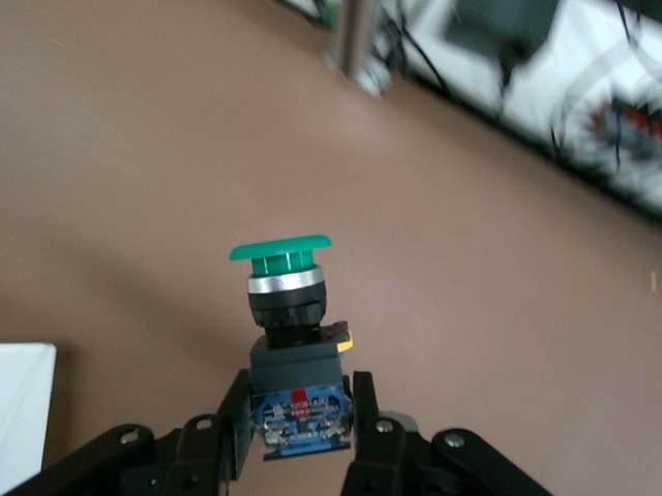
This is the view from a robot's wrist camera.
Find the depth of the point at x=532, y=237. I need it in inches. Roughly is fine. 18 in or so.
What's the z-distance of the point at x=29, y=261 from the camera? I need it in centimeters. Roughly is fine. It's roughly 44 cm from the lens.
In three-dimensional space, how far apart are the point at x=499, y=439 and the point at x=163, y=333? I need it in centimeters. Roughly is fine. Around 38 cm.
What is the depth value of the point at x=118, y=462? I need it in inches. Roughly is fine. It's about 4 in away.
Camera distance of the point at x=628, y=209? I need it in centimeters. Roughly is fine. About 48 cm.
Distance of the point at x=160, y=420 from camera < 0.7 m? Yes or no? Yes.
